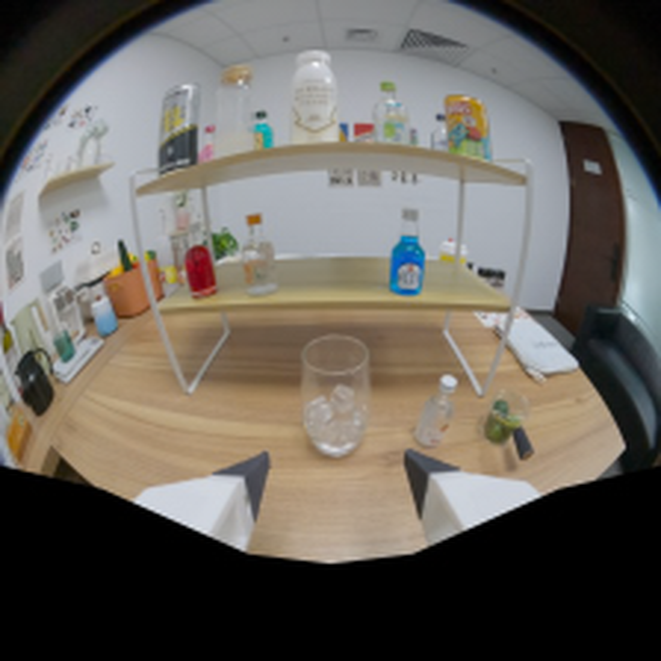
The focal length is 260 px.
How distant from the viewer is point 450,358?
444mm

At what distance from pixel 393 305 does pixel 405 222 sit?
0.312 feet

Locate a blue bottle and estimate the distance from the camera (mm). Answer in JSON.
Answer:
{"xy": [408, 261], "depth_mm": 268}

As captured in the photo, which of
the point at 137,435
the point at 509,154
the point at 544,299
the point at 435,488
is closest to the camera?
the point at 435,488

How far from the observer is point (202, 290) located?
0.30 meters

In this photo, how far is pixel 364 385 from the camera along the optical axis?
23.5cm

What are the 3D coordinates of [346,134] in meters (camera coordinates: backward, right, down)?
(-1.544, 0.123, -1.529)

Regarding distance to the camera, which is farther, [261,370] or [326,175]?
[326,175]

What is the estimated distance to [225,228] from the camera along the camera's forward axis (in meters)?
1.38

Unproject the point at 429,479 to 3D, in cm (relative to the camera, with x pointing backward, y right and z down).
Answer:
(-9.3, 4.3, 6.4)

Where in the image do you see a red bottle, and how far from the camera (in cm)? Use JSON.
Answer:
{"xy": [199, 270], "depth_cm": 28.8}

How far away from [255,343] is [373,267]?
0.28 meters

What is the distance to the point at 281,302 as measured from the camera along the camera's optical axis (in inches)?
11.19

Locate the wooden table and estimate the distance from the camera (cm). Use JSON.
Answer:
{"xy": [193, 420], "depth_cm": 32.7}

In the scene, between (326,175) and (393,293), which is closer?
(393,293)

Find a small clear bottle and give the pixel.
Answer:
(435, 408)

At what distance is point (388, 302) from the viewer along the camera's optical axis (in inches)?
10.99

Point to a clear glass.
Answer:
(334,393)

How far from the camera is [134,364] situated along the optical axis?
439 mm

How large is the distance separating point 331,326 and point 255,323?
17.9cm

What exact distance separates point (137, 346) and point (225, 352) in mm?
268

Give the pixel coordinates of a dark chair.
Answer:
(621, 370)

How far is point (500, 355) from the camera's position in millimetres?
304
